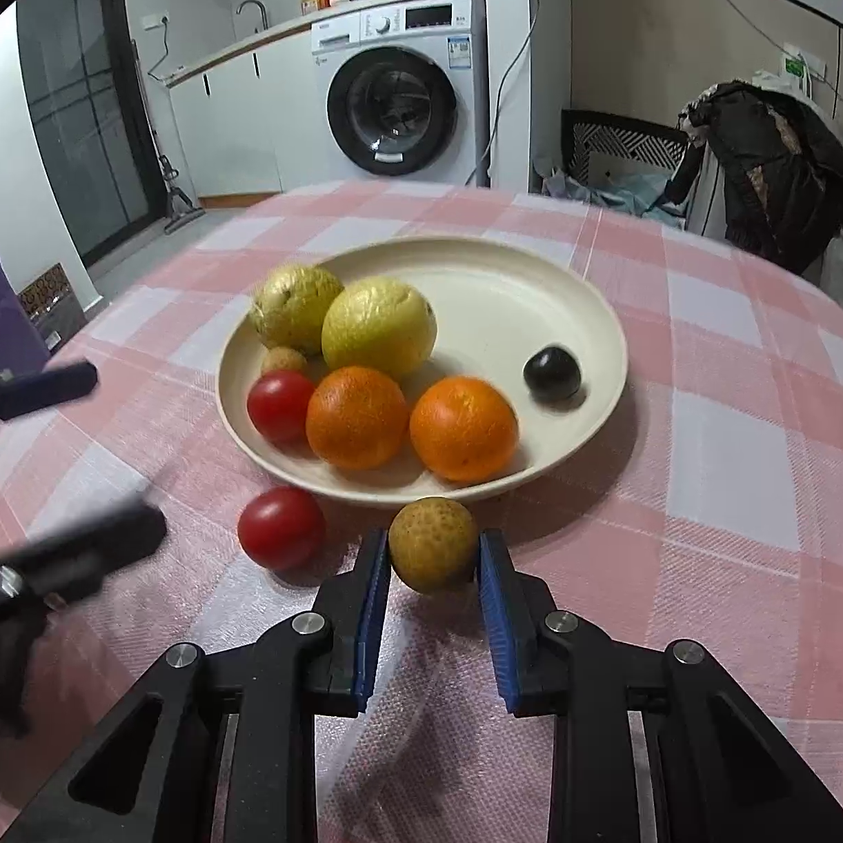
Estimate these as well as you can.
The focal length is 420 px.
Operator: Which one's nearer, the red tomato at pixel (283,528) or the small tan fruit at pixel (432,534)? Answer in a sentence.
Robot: The small tan fruit is the nearer one.
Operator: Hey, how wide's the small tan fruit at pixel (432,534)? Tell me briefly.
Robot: Just about 25 mm.
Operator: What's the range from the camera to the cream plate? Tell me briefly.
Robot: Somewhere near 234 mm.
